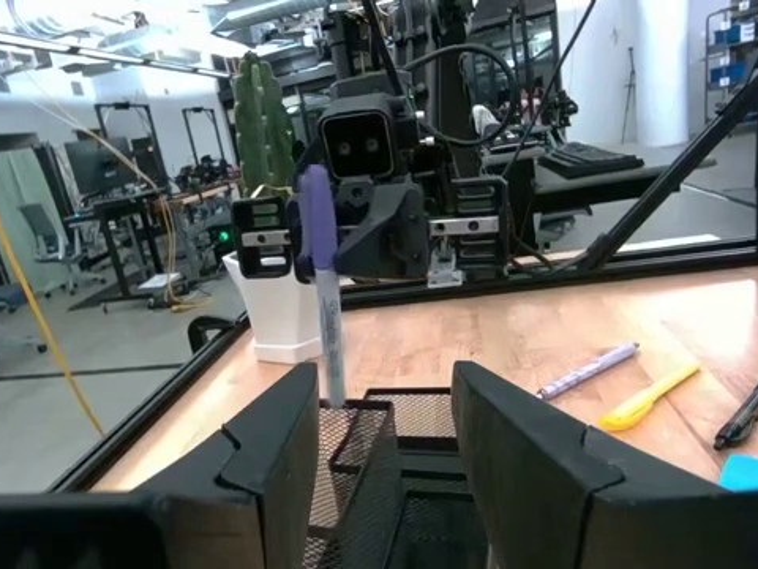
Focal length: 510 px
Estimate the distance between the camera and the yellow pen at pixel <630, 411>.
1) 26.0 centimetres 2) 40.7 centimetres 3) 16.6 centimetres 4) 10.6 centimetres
2) 40.7 centimetres
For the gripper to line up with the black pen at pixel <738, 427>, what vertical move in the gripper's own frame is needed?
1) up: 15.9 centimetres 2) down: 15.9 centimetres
2) down: 15.9 centimetres
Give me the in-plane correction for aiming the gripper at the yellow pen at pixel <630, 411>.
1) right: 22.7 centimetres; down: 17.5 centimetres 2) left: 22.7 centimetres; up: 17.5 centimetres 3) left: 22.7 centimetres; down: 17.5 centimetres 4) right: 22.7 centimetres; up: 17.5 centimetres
1) right: 22.7 centimetres; down: 17.5 centimetres
